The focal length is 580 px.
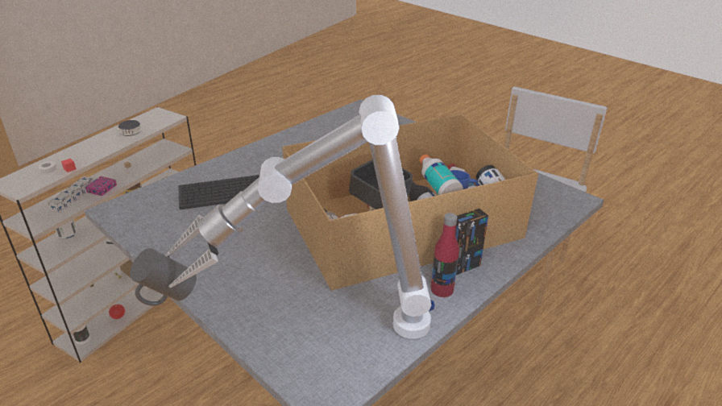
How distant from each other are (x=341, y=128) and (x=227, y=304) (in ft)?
1.98

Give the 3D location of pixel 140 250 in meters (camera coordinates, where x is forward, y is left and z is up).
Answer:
(1.614, 0.618, -0.132)

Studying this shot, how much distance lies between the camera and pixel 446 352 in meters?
2.44

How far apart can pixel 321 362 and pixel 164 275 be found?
392 mm

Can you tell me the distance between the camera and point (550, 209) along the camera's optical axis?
1.80 metres

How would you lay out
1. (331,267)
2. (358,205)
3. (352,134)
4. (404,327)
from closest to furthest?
(352,134)
(404,327)
(331,267)
(358,205)

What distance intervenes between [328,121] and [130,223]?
90.0 centimetres

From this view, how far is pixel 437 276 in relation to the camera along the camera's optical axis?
1436 mm

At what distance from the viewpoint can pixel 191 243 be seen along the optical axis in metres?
1.64

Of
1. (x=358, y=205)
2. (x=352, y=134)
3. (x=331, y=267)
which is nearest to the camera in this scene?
(x=352, y=134)

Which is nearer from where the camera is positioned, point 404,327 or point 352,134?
point 352,134

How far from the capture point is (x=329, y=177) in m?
1.78

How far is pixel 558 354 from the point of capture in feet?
7.99

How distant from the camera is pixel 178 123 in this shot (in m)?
2.44

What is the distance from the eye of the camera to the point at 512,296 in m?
2.72

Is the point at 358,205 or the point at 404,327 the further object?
the point at 358,205

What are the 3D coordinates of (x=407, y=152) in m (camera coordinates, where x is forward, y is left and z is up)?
(1.850, -0.149, 0.162)

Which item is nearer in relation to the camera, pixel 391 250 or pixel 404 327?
pixel 404 327

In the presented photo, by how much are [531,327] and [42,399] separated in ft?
6.66

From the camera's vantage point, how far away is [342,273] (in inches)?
57.70

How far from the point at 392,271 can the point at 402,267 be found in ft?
0.95

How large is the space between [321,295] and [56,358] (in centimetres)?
153.8

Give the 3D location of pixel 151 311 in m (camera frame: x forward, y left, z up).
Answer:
(2.623, 0.953, -0.494)
